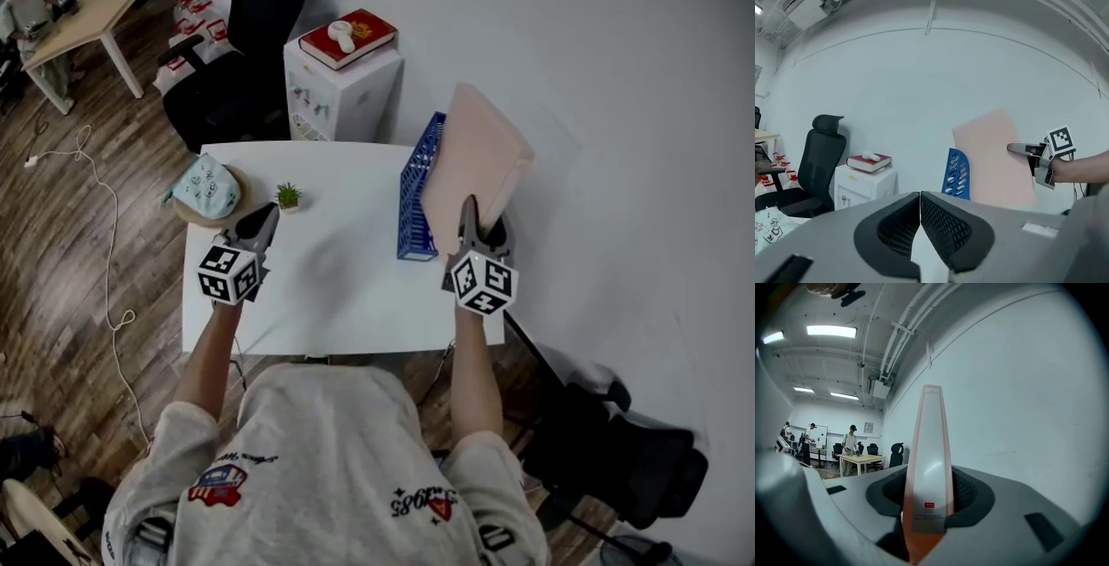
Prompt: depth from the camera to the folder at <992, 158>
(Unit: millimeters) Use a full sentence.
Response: The folder at <992, 158> sits 388 mm from the camera.

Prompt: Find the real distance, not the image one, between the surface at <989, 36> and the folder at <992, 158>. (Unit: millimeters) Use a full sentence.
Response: The distance of the surface at <989, 36> from the folder at <992, 158> is about 1168 mm.

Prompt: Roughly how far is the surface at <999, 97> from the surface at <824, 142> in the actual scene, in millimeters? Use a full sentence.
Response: Measured point to point, the surface at <999, 97> and the surface at <824, 142> are 1419 mm apart.

